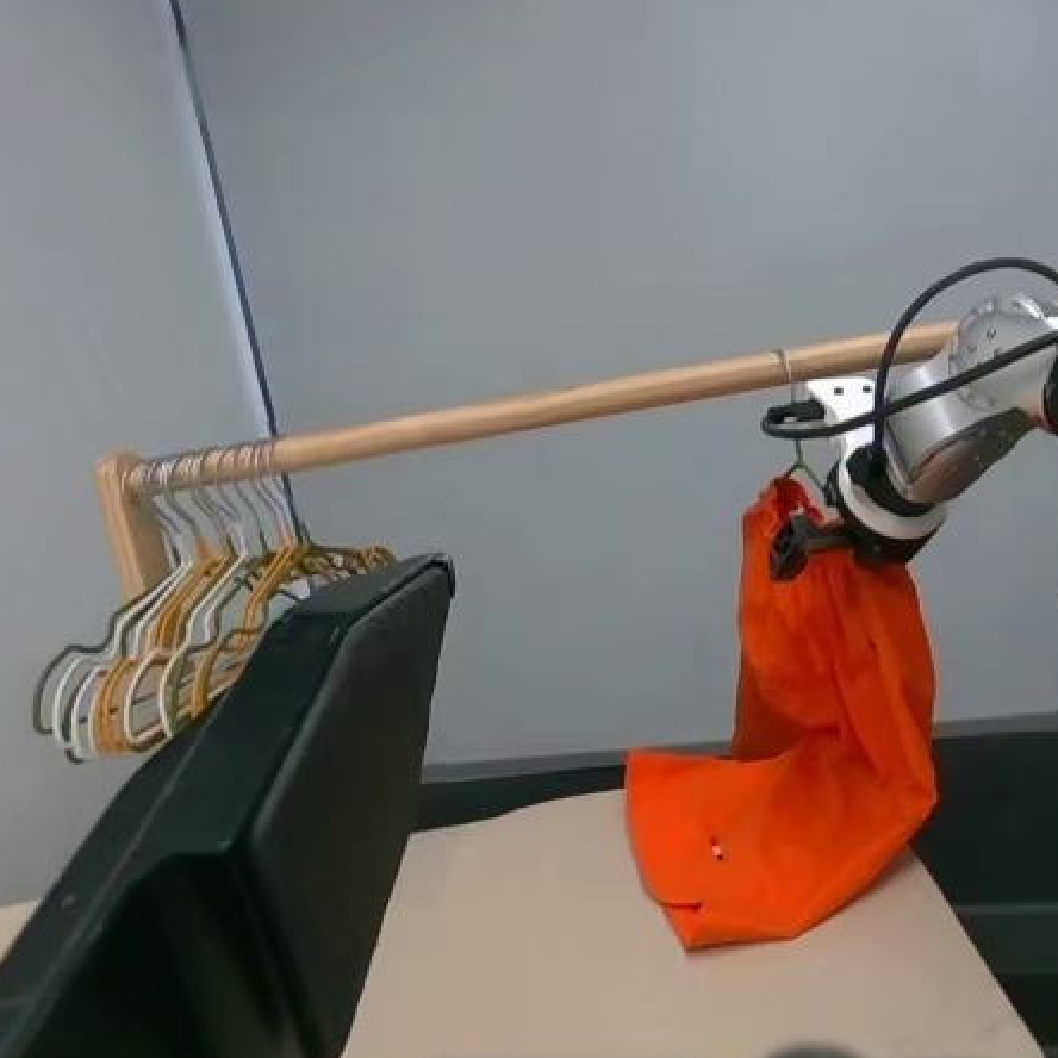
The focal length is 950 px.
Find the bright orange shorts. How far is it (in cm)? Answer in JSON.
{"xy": [806, 727], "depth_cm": 66.8}
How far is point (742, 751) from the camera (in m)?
0.74
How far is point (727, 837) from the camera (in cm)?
61.2
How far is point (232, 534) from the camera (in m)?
0.75
